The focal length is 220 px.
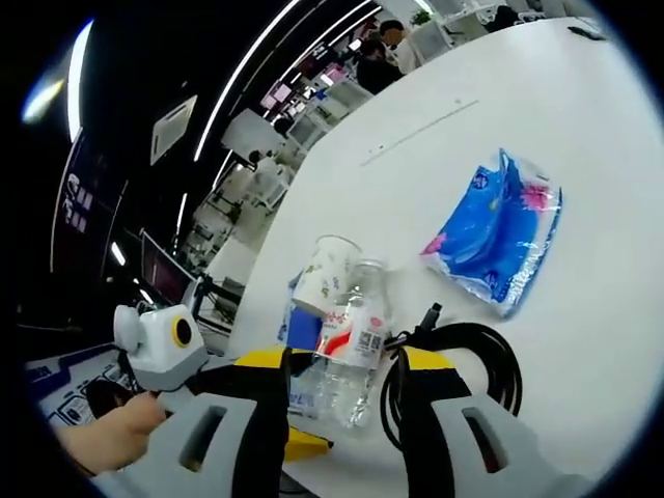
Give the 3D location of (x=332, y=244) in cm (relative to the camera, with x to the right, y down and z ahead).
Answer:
(-1.0, -1.0, 24.3)

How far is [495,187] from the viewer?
0.171 m

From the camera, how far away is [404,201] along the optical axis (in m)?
0.289

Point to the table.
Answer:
(581,92)

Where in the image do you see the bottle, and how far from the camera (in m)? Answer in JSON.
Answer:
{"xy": [348, 342], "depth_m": 0.170}

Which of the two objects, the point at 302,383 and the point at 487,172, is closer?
the point at 487,172

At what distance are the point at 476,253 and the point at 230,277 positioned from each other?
209.0 centimetres

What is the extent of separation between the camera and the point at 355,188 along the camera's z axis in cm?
42.1

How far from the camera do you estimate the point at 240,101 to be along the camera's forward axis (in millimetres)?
4120

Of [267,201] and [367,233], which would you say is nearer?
[367,233]

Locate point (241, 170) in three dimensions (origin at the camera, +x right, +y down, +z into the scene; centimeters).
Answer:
(-245.5, -201.5, 468.0)

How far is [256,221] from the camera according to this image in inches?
185.05

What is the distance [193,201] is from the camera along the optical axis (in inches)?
171.70

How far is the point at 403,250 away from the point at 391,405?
0.167 metres

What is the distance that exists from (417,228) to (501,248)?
11.2 cm

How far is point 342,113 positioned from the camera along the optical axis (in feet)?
15.091

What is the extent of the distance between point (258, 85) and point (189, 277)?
5.817 metres

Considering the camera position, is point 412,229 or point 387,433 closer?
point 387,433

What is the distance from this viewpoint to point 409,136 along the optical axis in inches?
14.67
